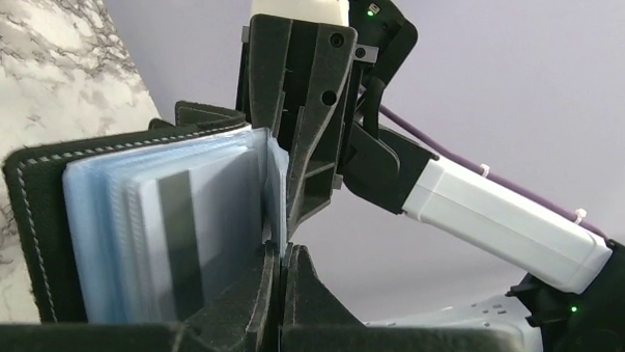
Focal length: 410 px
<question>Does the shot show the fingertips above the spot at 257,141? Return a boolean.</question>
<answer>False</answer>
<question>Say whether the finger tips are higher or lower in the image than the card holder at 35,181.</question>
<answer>Lower</answer>
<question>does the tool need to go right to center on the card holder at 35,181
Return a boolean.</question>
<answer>False</answer>
